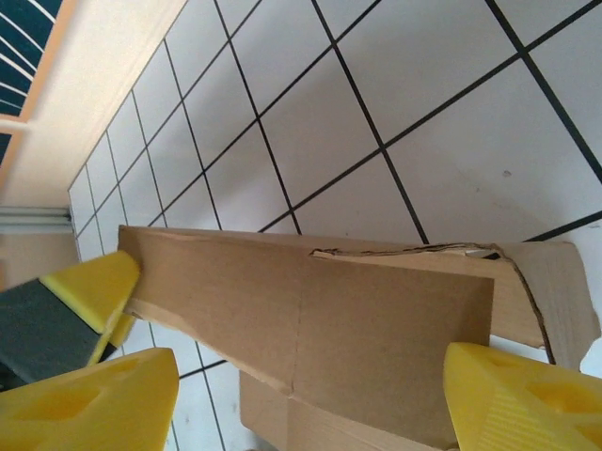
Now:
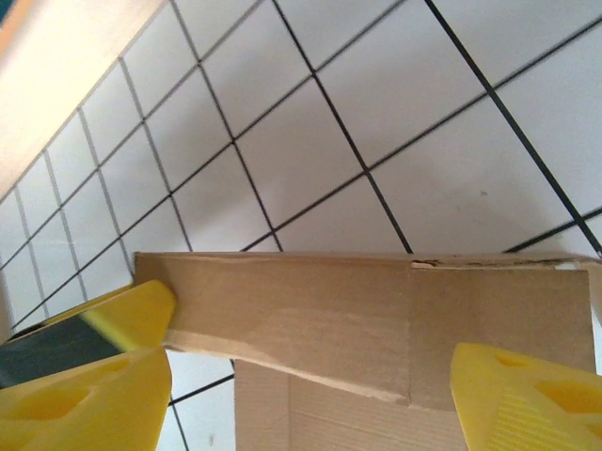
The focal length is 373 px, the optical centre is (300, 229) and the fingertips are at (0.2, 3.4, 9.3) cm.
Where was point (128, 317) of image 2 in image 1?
[86, 283]
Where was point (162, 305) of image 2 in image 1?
[124, 275]
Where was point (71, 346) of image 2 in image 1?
[29, 305]
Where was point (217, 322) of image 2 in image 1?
[164, 295]
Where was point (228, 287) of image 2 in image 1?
[175, 262]
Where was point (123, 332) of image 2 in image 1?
[80, 296]
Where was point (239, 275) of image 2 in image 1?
[184, 252]
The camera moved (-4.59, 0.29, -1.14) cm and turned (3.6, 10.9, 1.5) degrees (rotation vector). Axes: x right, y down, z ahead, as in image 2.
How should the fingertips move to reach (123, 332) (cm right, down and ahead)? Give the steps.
Same point in image 1: (80, 296)
Lens distortion: small
Without the rotation = (80, 296) rotated by (-3.6, -10.9, -1.5) degrees = (-31, 340)
Disparity in x = -31 - 123 = -154 px
Pixels from centre = -31 - 300 = -331 px
Depth = (focal length · move right - pixels from centre · move ahead) / disparity = (373 · (-4.59) - (-331) · (-1.14)) / (-154) = (-1712.07 - 377.34) / (-154) = -2089.41 / (-154) = 13.6 cm
Right of the camera = (x - centre x) · depth / focal length = (123 - 300) · 13.6 / 373 = -6.5 cm
Down from the camera = (y - centre y) · depth / focal length = (332 - 229) · 13.6 / 373 = 3.8 cm
From the fingertips = (right, down, depth) - fingertips = (-6.5, 3.8, 13.6) - (0.2, 3.4, 9.3) = (-6.7, 0.4, 4.3) cm
Is that point where the fingertips would close? no
